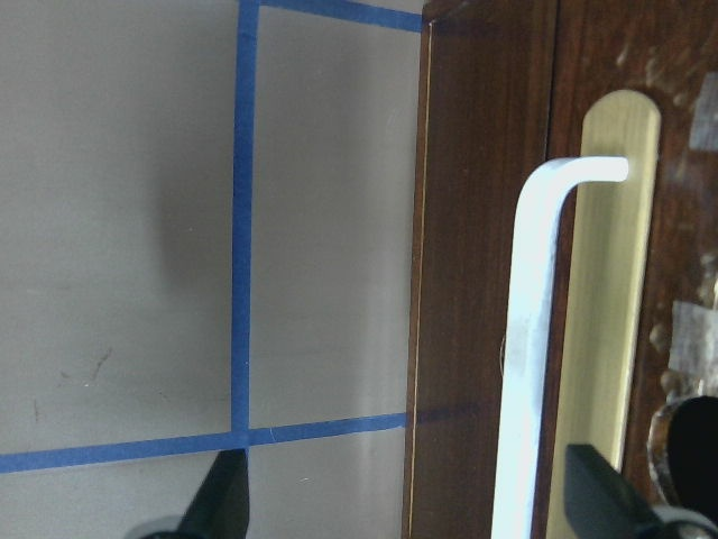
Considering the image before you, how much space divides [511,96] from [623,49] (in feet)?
0.19

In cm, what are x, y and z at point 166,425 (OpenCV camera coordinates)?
(-10.7, 8.4, 28.6)

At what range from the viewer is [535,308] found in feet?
0.53

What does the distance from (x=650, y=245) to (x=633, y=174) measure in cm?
2.2

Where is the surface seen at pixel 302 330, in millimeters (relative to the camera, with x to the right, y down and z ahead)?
(-35, 34, 304)

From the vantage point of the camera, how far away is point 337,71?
28.7 centimetres

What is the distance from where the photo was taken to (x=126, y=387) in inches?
10.83

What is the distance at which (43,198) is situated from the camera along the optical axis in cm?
24.9

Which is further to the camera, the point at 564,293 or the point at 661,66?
the point at 564,293

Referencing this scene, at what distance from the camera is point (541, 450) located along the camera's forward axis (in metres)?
0.20

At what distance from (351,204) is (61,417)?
0.624ft

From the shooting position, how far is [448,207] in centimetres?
27.8

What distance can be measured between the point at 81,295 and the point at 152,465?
101mm

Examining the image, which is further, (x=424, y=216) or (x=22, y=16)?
(x=424, y=216)

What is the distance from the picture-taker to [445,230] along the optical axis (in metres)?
0.28

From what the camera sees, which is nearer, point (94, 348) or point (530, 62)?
point (530, 62)

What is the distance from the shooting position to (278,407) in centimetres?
30.6

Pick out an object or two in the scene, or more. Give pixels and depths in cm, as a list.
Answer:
- drawer (482, 225): 24.7 cm
- pale bar handle (530, 338): 16.2 cm
